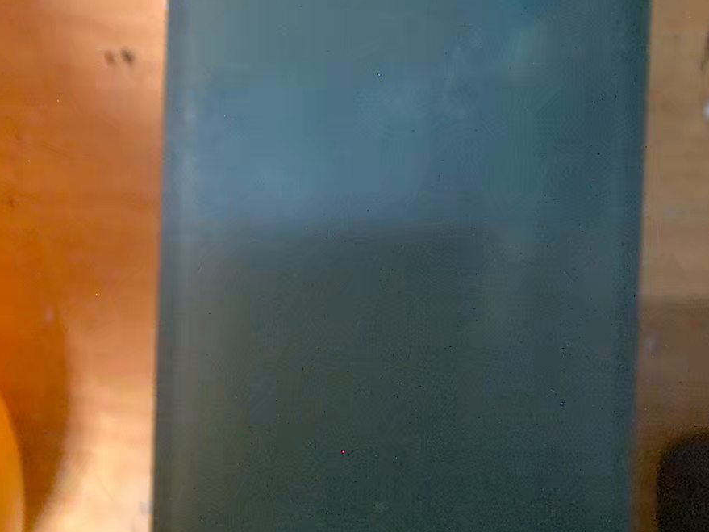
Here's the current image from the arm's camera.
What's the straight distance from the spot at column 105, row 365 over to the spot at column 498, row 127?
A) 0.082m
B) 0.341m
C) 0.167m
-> A
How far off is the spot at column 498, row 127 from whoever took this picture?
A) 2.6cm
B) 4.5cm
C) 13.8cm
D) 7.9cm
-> D
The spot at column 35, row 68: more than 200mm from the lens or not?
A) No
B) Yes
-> A
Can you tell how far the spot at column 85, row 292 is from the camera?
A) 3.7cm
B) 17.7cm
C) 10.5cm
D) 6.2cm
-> C
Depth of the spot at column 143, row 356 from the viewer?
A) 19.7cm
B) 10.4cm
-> B
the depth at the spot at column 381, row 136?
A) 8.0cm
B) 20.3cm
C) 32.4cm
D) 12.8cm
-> A
